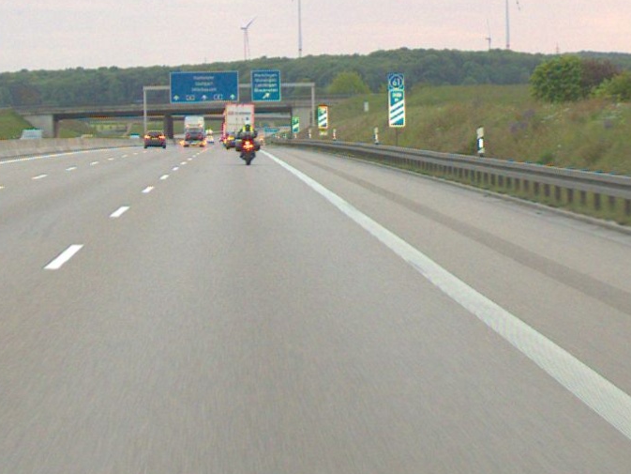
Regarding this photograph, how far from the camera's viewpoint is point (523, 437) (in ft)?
50.5

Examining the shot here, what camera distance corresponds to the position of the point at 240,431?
51.7ft

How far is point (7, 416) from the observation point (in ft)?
53.8

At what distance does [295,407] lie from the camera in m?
16.9

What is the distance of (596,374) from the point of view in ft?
63.1

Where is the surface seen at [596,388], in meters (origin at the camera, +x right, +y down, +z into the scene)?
(1.60, 0.85, 18.40)

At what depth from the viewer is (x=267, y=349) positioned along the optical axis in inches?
835

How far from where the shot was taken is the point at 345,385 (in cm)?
1845

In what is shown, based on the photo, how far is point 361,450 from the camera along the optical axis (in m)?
14.9

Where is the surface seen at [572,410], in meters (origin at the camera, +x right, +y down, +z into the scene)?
(1.34, 0.90, 16.82)

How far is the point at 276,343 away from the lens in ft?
71.1

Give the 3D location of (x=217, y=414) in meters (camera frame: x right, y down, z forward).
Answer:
(-0.51, 0.91, 16.54)
